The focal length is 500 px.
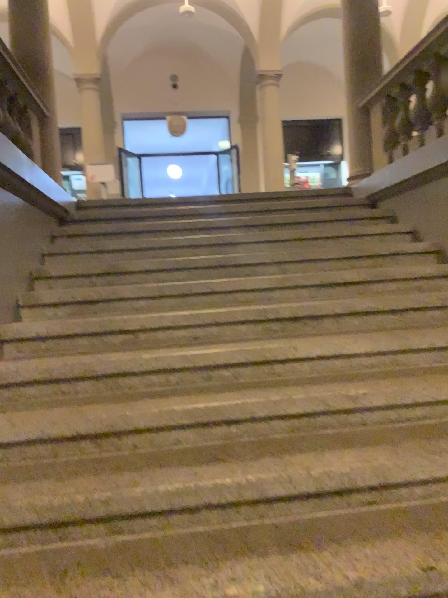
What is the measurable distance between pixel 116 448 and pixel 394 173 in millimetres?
2771

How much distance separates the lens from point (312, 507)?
1589 mm

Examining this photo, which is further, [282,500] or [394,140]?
[394,140]

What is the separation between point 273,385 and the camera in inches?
81.3

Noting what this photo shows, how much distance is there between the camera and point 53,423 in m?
1.83

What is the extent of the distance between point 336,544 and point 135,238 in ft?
8.74

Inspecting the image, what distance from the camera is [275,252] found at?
129 inches

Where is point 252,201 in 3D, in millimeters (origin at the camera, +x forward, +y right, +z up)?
(4297, 251, 791)

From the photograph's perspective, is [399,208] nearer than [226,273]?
No

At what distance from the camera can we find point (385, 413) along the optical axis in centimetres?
196

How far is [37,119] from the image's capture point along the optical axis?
14.8 feet

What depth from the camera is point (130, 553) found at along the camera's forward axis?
140 centimetres

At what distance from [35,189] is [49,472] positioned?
75.1 inches

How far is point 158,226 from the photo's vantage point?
12.6 feet

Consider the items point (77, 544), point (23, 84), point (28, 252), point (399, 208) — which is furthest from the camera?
point (23, 84)

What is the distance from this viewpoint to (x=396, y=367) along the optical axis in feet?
7.16

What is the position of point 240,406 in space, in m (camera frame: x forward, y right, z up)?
(1.91, 0.07, -0.44)

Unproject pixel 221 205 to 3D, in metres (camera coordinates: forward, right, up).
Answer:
(4.18, -0.01, 0.73)

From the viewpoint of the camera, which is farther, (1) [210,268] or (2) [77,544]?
(1) [210,268]

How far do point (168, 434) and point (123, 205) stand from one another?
9.50 feet

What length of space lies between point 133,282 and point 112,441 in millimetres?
1300

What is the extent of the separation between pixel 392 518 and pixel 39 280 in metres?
2.27

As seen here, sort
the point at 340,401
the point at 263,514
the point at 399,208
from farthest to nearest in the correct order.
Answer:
the point at 399,208 → the point at 340,401 → the point at 263,514
